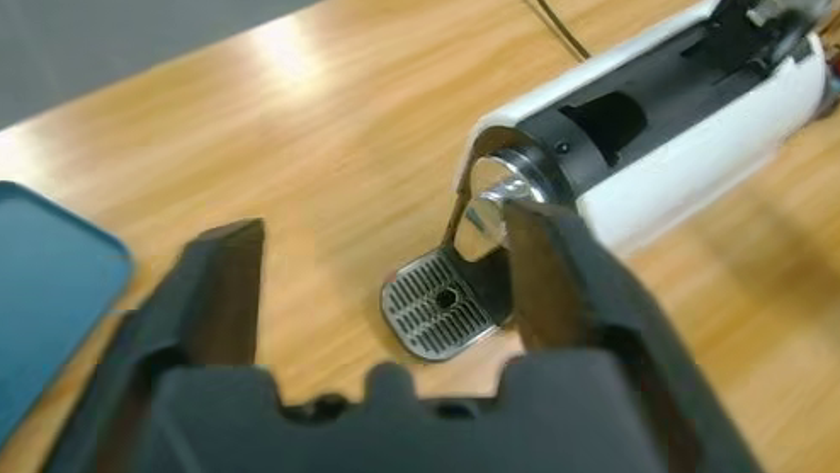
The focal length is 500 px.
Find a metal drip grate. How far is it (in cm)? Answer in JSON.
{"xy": [434, 313], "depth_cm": 41.2}
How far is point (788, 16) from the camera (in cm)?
24.8
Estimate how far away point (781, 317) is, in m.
0.45
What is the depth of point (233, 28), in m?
1.55
